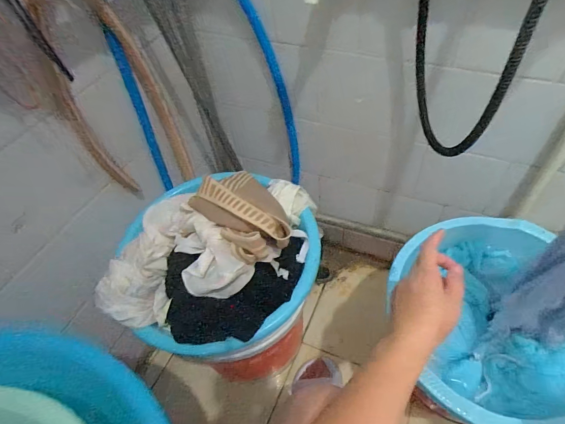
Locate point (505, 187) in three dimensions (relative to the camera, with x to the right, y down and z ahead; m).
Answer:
(0.434, -0.046, 0.629)

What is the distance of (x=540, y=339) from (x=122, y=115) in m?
0.807

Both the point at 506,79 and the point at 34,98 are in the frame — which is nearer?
the point at 506,79

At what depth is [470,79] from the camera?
525 mm

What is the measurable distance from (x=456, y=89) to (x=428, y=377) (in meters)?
0.449

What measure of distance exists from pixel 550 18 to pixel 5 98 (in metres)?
0.706

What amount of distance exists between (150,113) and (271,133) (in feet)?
0.921

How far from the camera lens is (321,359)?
2.694ft

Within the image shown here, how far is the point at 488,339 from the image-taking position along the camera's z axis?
518 millimetres

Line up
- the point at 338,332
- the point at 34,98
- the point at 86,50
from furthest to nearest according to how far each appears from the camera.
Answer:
the point at 338,332 → the point at 86,50 → the point at 34,98

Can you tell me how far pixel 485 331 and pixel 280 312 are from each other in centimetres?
34.4

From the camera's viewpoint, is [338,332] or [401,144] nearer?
[401,144]

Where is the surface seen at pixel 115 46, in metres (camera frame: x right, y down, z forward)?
(-0.266, -0.264, 0.588)

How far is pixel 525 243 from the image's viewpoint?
0.559 metres

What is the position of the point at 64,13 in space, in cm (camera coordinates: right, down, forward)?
(-30.2, -27.5, 52.1)

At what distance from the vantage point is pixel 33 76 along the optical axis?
508mm

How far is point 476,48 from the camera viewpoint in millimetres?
493

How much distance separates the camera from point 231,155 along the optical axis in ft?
2.457

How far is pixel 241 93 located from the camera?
774 millimetres

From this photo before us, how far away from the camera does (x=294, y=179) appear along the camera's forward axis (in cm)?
84.8

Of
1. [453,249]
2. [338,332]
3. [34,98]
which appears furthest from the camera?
[338,332]

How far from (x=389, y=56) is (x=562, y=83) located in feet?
0.824
